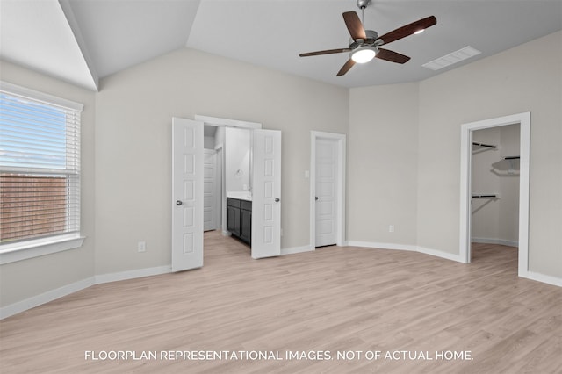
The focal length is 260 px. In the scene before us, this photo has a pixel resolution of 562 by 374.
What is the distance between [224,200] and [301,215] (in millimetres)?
2370

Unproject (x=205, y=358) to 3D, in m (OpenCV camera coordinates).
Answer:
(-0.52, 1.20, 1.83)

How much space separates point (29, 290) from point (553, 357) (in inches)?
174

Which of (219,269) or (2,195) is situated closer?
(2,195)

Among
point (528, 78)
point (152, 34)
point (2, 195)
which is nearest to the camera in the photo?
point (2, 195)

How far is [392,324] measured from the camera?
2.27 meters

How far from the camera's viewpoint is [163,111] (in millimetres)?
3557

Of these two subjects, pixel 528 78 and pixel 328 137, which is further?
pixel 328 137

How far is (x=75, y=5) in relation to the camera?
201 centimetres

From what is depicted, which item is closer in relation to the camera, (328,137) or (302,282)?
(302,282)

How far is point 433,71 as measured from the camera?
4406mm

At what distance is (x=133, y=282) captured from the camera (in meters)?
3.24

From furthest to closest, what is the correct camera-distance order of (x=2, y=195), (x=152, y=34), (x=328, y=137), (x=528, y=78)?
(x=328, y=137) > (x=528, y=78) > (x=152, y=34) > (x=2, y=195)

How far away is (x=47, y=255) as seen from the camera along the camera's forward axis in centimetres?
269

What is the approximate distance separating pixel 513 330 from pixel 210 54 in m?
4.69

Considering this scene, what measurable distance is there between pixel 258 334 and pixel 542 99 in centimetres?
440

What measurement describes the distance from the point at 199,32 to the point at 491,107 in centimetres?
427

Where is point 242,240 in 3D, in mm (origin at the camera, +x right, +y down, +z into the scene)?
(-807, 1140, 5539)

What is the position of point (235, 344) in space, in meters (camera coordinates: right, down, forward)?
(-0.34, 1.19, 1.99)

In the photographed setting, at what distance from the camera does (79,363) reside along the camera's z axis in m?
1.76

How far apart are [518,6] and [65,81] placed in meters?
4.89

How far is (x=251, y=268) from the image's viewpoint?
382 cm

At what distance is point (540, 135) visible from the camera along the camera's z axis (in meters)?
3.38
